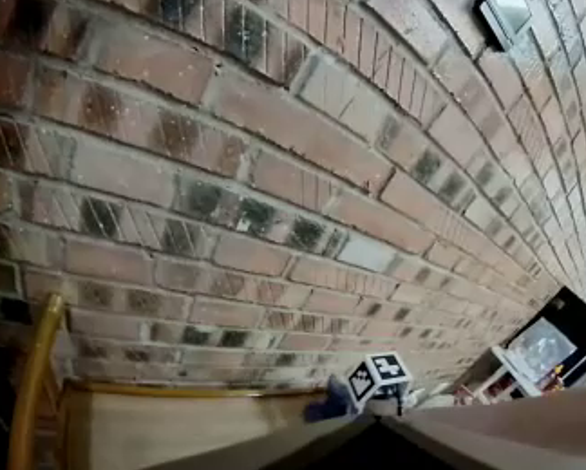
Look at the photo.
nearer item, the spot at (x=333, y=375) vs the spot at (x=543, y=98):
spot at (x=543, y=98)
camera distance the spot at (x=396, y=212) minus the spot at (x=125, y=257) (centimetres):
7.2
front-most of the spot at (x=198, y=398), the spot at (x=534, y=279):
spot at (x=198, y=398)
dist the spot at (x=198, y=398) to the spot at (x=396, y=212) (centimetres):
46.8
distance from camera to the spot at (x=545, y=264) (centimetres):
71.4
